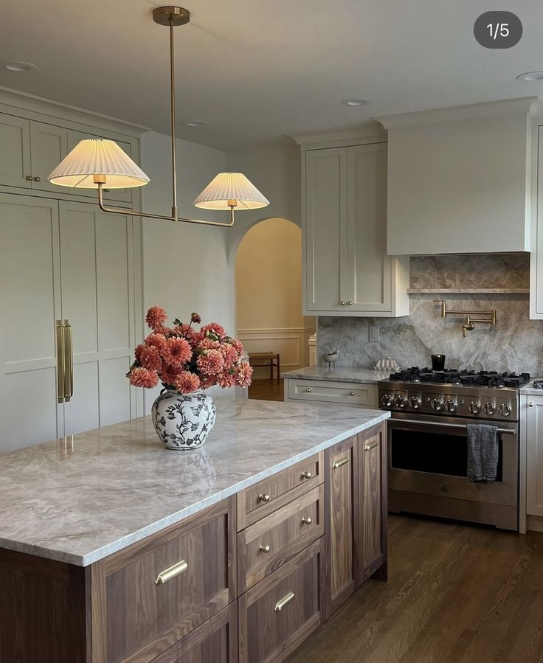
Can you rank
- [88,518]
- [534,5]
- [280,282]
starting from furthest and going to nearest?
[280,282]
[534,5]
[88,518]

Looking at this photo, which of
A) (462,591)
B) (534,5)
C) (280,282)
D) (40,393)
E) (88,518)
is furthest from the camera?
(280,282)

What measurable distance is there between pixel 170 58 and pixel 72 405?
2.32 metres

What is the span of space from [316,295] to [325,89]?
68.2 inches

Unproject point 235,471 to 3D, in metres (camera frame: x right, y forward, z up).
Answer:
(-0.13, 2.41, -0.49)

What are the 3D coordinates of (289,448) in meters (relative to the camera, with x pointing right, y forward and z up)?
(0.07, 2.74, -0.47)

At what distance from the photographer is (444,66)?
140 inches

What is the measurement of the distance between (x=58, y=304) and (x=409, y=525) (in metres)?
2.69

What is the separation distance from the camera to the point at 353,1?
2760 millimetres

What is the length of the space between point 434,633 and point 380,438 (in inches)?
36.5

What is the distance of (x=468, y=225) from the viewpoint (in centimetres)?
452

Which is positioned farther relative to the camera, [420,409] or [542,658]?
[420,409]

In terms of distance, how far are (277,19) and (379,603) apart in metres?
2.75

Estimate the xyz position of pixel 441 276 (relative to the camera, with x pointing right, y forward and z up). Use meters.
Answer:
(1.26, 5.07, 0.41)

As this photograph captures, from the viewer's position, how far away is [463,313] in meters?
5.01

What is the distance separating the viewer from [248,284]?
10531 millimetres

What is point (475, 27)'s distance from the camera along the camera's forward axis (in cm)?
302

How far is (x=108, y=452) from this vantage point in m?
2.71

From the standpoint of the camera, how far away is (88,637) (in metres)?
1.76

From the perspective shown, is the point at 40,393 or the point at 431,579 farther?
the point at 40,393

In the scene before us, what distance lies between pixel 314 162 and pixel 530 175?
1595 millimetres

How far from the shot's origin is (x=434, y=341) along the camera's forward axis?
16.9 ft

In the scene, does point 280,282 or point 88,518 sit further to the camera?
point 280,282
